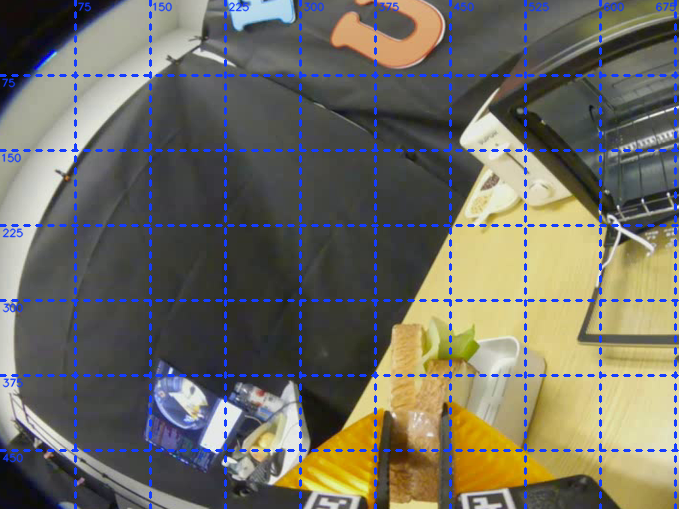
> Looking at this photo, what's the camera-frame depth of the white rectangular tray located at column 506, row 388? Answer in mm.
176
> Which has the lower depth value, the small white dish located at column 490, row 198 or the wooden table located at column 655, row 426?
wooden table
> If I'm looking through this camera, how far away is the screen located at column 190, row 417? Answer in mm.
715
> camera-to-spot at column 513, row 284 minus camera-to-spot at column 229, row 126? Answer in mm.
-569
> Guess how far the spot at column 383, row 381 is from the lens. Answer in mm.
482
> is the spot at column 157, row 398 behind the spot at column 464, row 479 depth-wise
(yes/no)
Yes.
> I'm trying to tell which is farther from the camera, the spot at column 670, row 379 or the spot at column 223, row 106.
spot at column 223, row 106
